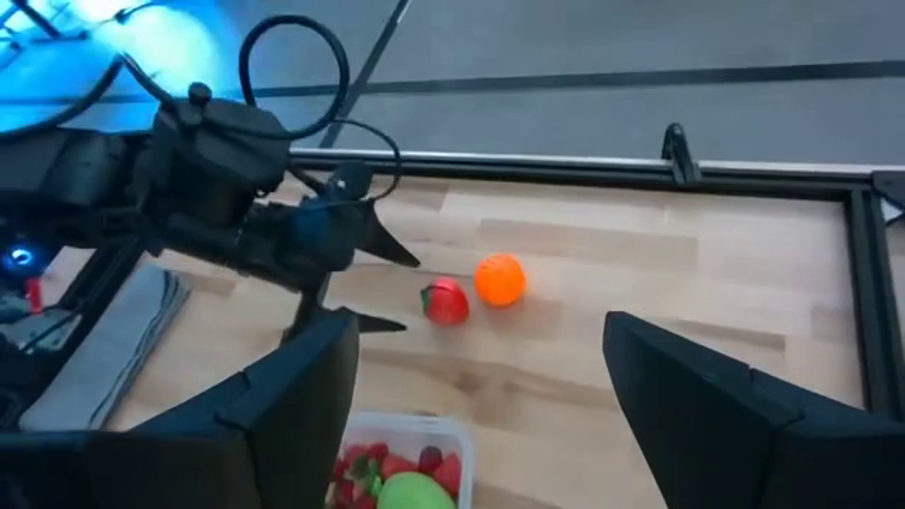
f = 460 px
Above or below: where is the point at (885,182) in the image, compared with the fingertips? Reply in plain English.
The point at (885,182) appears above the fingertips in the image.
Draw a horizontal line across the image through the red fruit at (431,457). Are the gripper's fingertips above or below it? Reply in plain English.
In the image, the gripper's fingertips are above the red fruit at (431,457).
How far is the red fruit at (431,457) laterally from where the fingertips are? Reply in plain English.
0.027 meters to the left or so.
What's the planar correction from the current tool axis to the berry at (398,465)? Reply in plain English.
0.055 meters to the left and 0.250 meters down in the gripper frame.
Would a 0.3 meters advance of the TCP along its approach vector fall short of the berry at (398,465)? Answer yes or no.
No
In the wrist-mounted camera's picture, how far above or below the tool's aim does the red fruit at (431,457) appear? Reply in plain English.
That's 0.248 meters down, gripper frame.
